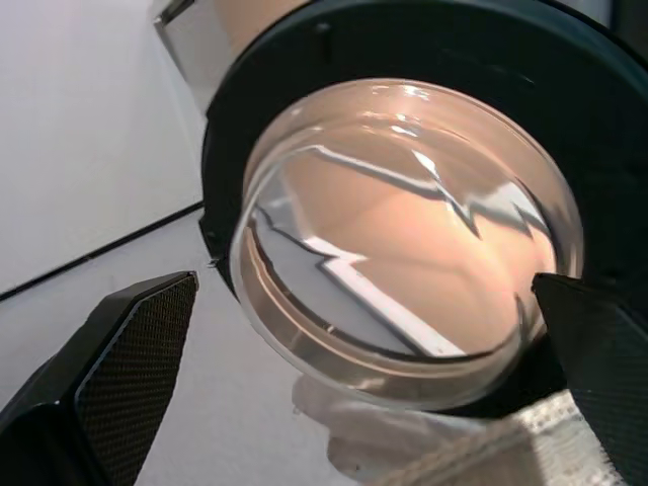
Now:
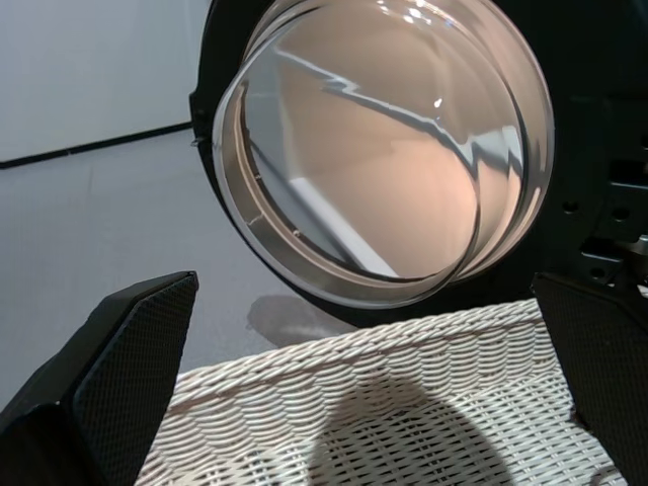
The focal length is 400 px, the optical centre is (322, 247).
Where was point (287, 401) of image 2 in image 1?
out of view
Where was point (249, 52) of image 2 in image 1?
[250, 179]
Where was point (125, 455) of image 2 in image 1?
on the gripper
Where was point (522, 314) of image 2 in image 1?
hidden
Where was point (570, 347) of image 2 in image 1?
on the gripper
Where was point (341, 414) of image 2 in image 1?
out of view
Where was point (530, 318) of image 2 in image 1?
hidden
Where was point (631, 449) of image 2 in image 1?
on the gripper
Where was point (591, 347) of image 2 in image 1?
on the gripper
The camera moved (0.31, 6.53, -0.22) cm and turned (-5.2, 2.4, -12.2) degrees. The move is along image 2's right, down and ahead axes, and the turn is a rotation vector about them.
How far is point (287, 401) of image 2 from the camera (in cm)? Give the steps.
In image 1: out of view, so can't triangulate
Estimated depth ~ 26.2 cm
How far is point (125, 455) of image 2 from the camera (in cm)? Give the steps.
In image 1: it moves with the camera, so can't triangulate
Estimated depth ~ 7.4 cm
